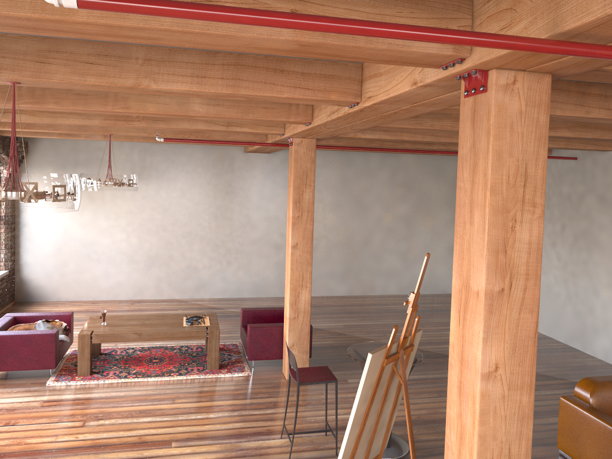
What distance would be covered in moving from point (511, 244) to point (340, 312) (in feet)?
26.6

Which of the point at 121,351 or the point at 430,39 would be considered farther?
the point at 121,351

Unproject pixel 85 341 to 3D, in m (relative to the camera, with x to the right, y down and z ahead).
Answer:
(-2.75, 1.70, 6.61)

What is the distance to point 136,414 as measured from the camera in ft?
18.6

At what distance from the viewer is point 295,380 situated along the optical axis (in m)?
4.89

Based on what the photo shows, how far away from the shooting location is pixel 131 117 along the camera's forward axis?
6163 millimetres

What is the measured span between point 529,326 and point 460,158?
2.78 ft

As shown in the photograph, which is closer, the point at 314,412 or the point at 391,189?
the point at 314,412

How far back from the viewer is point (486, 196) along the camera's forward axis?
2358mm

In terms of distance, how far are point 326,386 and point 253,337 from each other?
6.31 feet

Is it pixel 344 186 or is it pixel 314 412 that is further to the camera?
pixel 344 186

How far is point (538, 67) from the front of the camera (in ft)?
7.50

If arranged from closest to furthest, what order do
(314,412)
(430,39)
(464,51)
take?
(430,39), (464,51), (314,412)

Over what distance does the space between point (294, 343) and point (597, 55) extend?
558 centimetres

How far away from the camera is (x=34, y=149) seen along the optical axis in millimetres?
10233

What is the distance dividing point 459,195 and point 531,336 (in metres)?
0.73

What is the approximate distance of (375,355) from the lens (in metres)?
3.14

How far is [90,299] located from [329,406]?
6.50 metres

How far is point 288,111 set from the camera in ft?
16.7

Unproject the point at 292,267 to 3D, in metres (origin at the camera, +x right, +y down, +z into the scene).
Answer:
(-0.17, 0.79, 6.69)

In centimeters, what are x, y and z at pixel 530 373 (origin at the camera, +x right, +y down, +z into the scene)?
(104, 78, 244)

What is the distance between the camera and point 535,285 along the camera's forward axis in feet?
7.95

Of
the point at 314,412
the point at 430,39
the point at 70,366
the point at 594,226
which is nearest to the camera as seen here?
the point at 430,39
